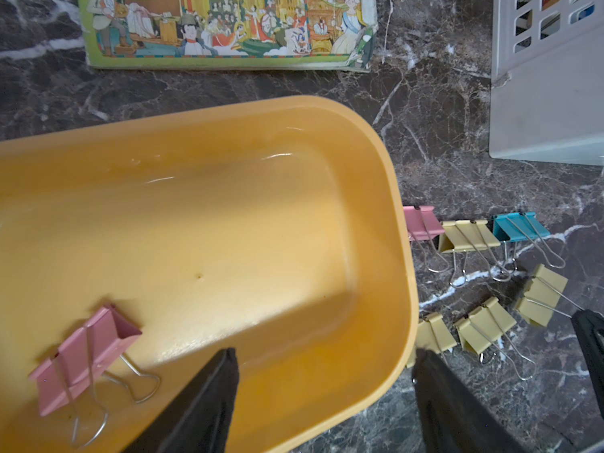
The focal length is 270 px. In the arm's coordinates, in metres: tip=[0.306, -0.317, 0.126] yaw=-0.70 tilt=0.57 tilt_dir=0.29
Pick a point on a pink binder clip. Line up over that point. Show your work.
Pink binder clip: pixel (99, 343)
Going straight down, the gripper lands at: (276, 286)
Error right in the image ≈ -0.100 m
Error up in the image ≈ -0.018 m
Image right, in the arm's axes = (cos(yaw), sin(yaw)) = (cos(-0.70), sin(-0.70)) = (0.765, -0.644)
Image up, in the arm's axes = (-sin(yaw), cos(yaw)) = (0.644, 0.765)
Move = error right × image right + error up × image up = -0.100 × (0.765, -0.644) + (-0.018) × (0.644, 0.765) = (-0.088, 0.051) m
Target = tip + move = (0.306, -0.317) + (-0.088, 0.051) = (0.218, -0.266) m
Distance to move = √((-0.088)² + 0.051²) = 0.102 m
Lined up before the move (within 0.02 m)? 0.102 ≥ 0.02, so no
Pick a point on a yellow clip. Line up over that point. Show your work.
Yellow clip: pixel (539, 292)
Going straight down, the gripper lands at: (276, 286)
Error right in the image ≈ 0.266 m
Error up in the image ≈ -0.027 m
Image right, in the arm's axes = (cos(yaw), sin(yaw)) = (cos(-0.70), sin(-0.70)) = (0.765, -0.644)
Image up, in the arm's axes = (-sin(yaw), cos(yaw)) = (0.644, 0.765)
Move = error right × image right + error up × image up = 0.266 × (0.765, -0.644) + (-0.027) × (0.644, 0.765) = (0.186, -0.192) m
Target = tip + move = (0.306, -0.317) + (0.186, -0.192) = (0.492, -0.509) m
Distance to move = √(0.186² + (-0.192)²) = 0.267 m
Lined up before the move (within 0.02 m)? 0.267 ≥ 0.02, so no
